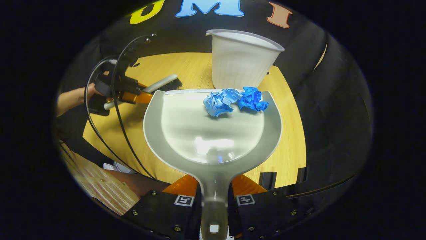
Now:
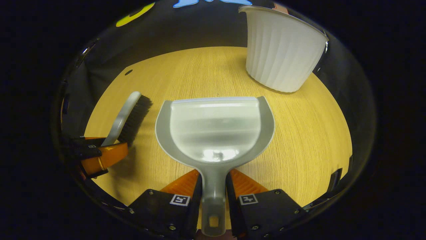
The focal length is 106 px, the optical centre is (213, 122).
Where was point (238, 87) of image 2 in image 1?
hidden
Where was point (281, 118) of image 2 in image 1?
hidden
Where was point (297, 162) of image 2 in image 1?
hidden
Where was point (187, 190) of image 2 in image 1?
on the gripper
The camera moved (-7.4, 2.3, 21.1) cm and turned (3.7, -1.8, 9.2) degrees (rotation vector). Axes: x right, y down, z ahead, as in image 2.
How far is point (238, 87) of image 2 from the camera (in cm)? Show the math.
Match in image 1: hidden, so can't triangulate
Estimated depth ≈ 23.6 cm
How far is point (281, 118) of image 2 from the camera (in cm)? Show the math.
Match in image 1: hidden, so can't triangulate
Estimated depth ≈ 19.4 cm
